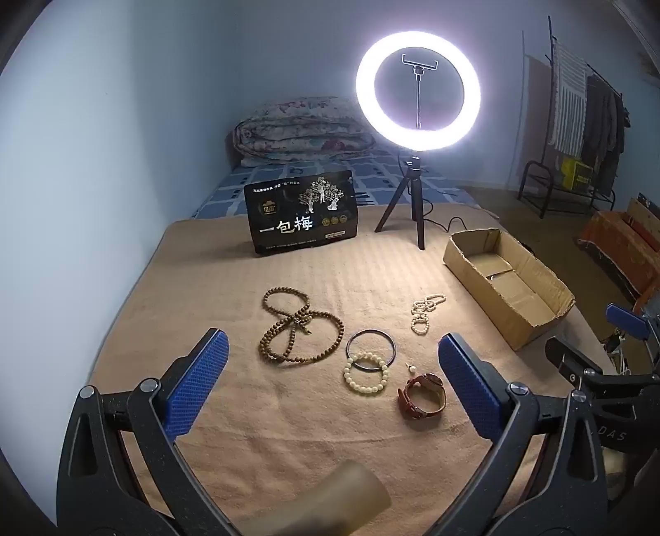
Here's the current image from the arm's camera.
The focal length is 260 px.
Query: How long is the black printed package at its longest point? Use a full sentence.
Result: Physically, the black printed package is about 237 mm in length.
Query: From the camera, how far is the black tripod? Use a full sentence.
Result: The range from the camera to the black tripod is 411 mm.
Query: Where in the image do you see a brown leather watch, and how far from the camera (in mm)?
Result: (423, 396), 279 mm
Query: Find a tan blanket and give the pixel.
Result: (255, 416)
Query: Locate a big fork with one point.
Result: I can't tell, because I don't see any big fork.
